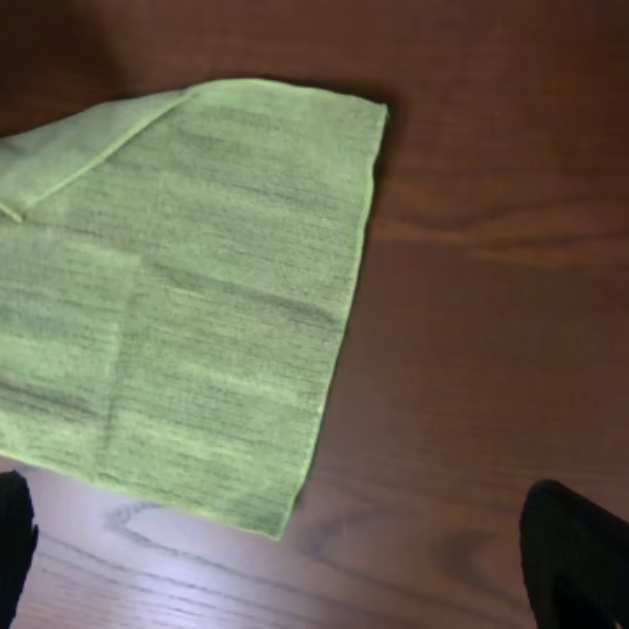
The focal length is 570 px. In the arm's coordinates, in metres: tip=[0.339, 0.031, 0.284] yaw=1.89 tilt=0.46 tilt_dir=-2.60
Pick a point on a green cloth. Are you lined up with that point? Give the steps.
Green cloth: at (144, 290)
Where the gripper would land: (322, 370)
Error right in the picture ≈ -0.127 m
Error up in the picture ≈ 0.056 m
Picture right, in the arm's axes = (cos(yaw), sin(yaw)) = (cos(1.89), sin(1.89)) = (-0.314, 0.949)
Picture up, in the arm's axes = (-sin(yaw), cos(yaw)) = (-0.949, -0.314)
Move = error right × picture right + error up × picture up = -0.127 × (-0.314, 0.949) + 0.056 × (-0.949, -0.314) = (-0.013, -0.138) m
New position = tip + move = (0.339, 0.031) + (-0.013, -0.138) = (0.326, -0.107) m
Length of the move = √((-0.013)² + (-0.138)²) = 0.139 m
Lined up (within 0.02 m)? 0.139 ≥ 0.02, so no
